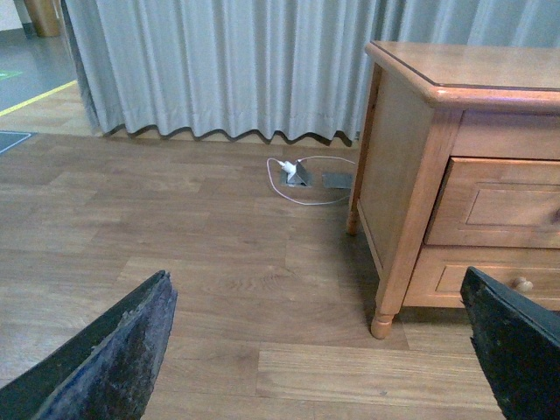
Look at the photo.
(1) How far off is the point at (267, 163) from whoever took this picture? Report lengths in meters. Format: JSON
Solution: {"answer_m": 1.405}
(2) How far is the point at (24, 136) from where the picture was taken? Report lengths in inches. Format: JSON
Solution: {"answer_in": 60.4}
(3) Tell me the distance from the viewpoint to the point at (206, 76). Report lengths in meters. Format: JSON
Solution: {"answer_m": 1.406}
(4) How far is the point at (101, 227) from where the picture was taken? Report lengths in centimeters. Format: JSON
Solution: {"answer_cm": 101.8}
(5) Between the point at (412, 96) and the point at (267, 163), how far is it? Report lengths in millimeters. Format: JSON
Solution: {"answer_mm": 922}
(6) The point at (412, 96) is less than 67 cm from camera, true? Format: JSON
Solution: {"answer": true}
